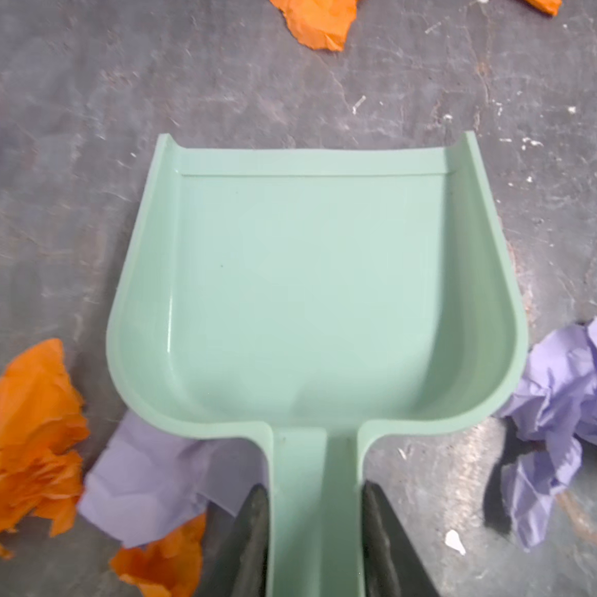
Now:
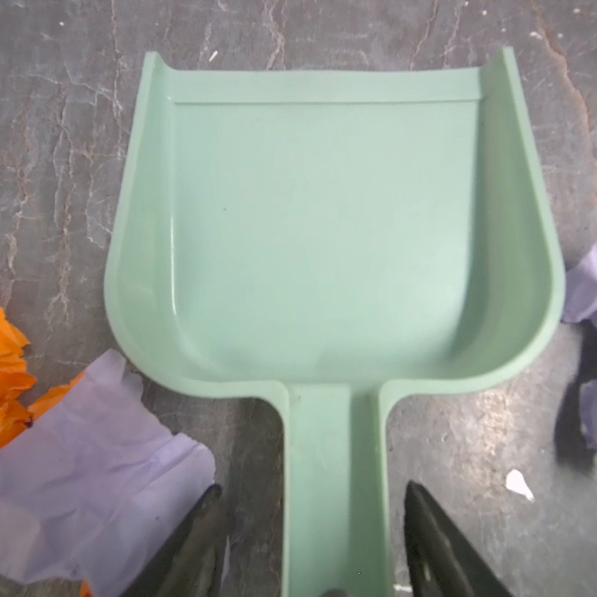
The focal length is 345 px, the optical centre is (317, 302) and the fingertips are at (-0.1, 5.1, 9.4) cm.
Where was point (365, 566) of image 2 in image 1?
out of view
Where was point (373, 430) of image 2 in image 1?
[349, 470]
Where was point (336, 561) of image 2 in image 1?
[312, 593]
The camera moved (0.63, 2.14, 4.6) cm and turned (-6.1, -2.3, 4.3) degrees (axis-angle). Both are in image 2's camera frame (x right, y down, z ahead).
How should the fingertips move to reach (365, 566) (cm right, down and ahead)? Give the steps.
In image 1: out of view, so can't triangulate
Estimated depth ≈ 8.3 cm
Right of the camera ≈ 1.2 cm
Down from the camera ≈ 6.0 cm
From the fingertips = (right, down, depth) - fingertips = (1.2, 6.0, 8.3) - (-0.1, 5.1, 9.4) = (1.3, 0.9, -1.1) cm
Between the fingers? yes
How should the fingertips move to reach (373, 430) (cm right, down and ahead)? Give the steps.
In image 1: (349, 470)
Lens distortion: small, but non-square pixels can throw off triangulation
Estimated depth ≈ 9.2 cm
Right of the camera ≈ 1.5 cm
Down from the camera ≈ 3.2 cm
From the fingertips = (right, down, depth) - fingertips = (1.5, 3.2, 9.2) - (-0.1, 5.1, 9.4) = (1.6, -1.9, -0.2) cm
Between the fingers? no
